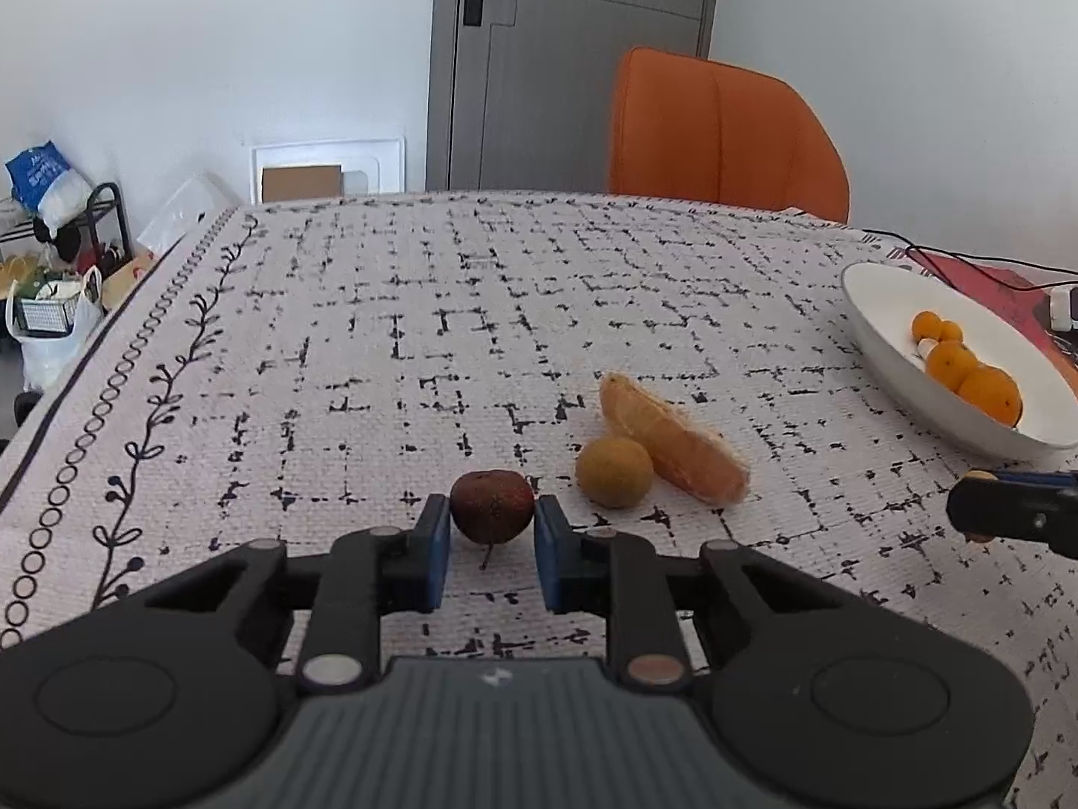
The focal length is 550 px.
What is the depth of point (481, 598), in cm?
15.7
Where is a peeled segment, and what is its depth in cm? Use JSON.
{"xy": [676, 450], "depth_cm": 18.4}
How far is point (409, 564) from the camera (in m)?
0.097
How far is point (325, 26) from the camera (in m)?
1.276
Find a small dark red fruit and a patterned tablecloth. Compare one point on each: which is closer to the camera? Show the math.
Small dark red fruit: at (492, 504), depth: about 14.9 cm
Patterned tablecloth: at (353, 365), depth: about 24.1 cm
Comparison: 14.9 < 24.1
Closer to the camera: small dark red fruit
